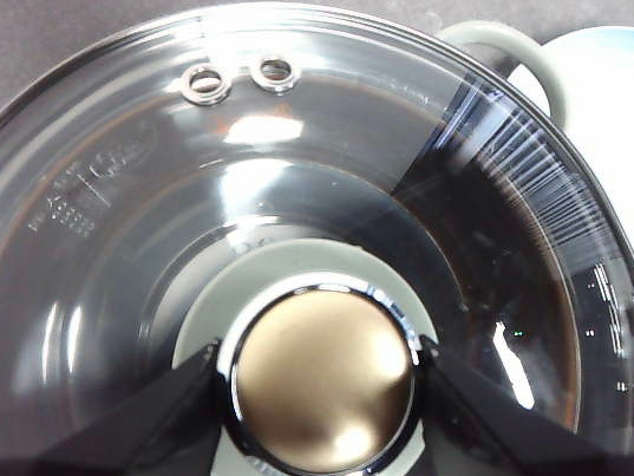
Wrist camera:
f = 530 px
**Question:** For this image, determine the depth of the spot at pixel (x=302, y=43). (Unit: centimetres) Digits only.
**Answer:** 16.6

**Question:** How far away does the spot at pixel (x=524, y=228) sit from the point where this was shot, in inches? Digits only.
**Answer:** 7.1

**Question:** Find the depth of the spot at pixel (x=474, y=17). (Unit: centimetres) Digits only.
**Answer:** 35.5

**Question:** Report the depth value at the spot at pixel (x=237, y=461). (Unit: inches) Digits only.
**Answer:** 4.8

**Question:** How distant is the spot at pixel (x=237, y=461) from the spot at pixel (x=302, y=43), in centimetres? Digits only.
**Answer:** 12.0

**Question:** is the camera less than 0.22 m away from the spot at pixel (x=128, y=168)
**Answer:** Yes.

